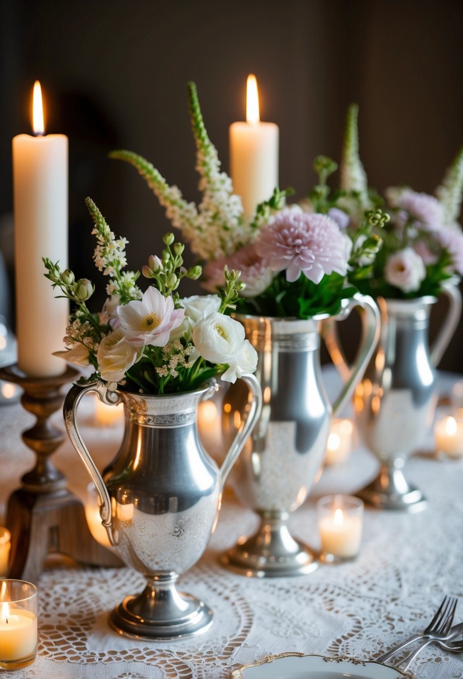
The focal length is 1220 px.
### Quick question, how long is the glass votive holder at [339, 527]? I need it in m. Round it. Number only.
0.06

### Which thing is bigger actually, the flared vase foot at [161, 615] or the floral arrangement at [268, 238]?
floral arrangement

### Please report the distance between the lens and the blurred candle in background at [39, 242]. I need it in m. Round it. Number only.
1.08

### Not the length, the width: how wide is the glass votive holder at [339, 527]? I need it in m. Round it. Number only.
0.04

